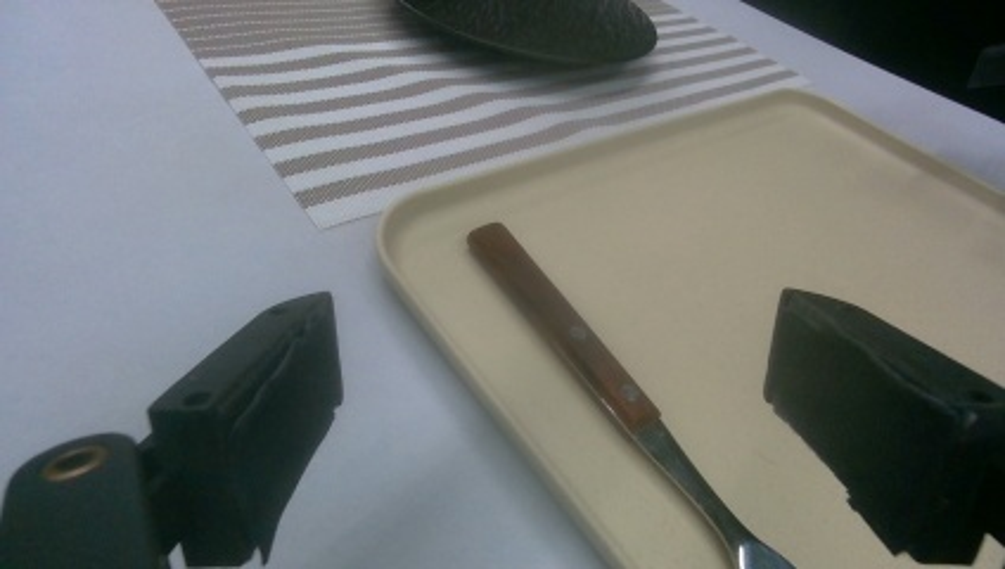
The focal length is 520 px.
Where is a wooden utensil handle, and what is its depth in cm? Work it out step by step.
Pixel: (494, 243)
Endpoints: (479, 228), (646, 426)
Apparent size = √((646 − 479)² + (426 − 228)²) = 259 px
True size ≈ 9.7 cm
Distance = focal length × true size / apparent size = 520 × 9.7 / 259 = 19.5 cm
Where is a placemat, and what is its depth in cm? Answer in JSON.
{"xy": [382, 110], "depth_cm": 27.8}
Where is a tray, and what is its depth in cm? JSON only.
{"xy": [762, 195], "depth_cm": 29.1}
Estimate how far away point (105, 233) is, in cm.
18.4
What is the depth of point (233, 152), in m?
0.228
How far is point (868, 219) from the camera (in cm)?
29.8
